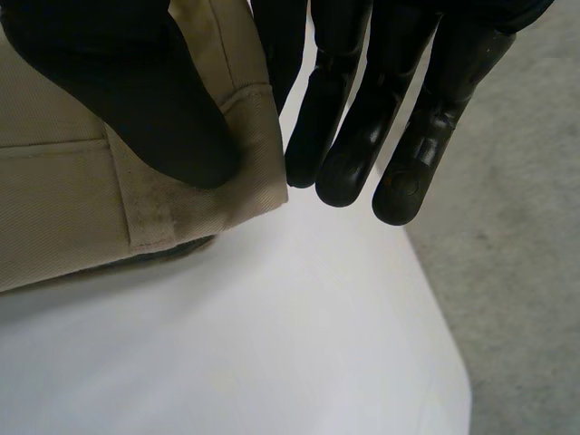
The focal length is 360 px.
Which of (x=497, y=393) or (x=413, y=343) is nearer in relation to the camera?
(x=413, y=343)

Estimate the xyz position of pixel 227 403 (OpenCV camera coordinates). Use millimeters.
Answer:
(-38, 121, 226)

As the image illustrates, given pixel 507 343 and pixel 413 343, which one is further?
pixel 507 343

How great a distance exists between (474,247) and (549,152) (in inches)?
6.68

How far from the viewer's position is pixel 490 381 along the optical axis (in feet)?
1.948

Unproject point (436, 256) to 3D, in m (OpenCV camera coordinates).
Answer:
(0.249, 0.069, 0.593)

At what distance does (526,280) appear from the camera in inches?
21.06

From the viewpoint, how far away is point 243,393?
238 mm

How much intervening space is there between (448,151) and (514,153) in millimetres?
88

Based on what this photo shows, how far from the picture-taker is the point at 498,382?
0.589 metres

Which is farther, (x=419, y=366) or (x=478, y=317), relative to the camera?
(x=478, y=317)

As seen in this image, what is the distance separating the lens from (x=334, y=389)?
1.005 ft

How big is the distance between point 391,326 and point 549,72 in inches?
15.47

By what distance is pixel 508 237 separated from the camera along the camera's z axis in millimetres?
534

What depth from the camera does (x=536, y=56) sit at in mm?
470

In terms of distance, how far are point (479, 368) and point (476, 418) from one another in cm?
10.0

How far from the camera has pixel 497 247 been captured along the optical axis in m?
0.544

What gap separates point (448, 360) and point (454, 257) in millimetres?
160

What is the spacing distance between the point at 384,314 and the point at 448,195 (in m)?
0.239

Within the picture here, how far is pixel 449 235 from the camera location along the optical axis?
575 mm

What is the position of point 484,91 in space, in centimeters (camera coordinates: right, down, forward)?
(28.3, -17.7, 50.7)
